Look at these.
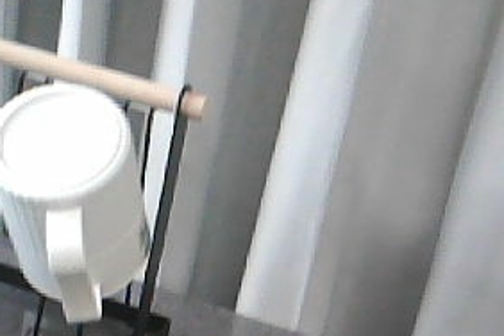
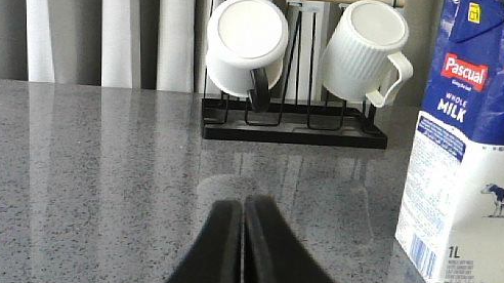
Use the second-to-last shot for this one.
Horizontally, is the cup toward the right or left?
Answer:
left
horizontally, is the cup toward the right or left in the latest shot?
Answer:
right
